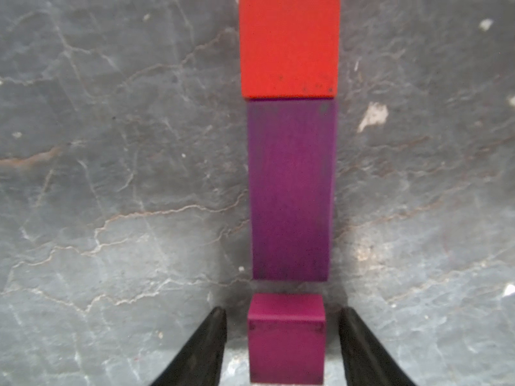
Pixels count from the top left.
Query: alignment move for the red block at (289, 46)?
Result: Left: 0.0 inches / up: 3.8 inches
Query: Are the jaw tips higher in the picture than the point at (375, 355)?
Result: Yes
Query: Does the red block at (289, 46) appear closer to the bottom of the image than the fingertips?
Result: No
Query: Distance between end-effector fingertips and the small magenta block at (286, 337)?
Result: 0.6 inches
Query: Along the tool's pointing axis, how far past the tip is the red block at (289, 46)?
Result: 0.4 inches
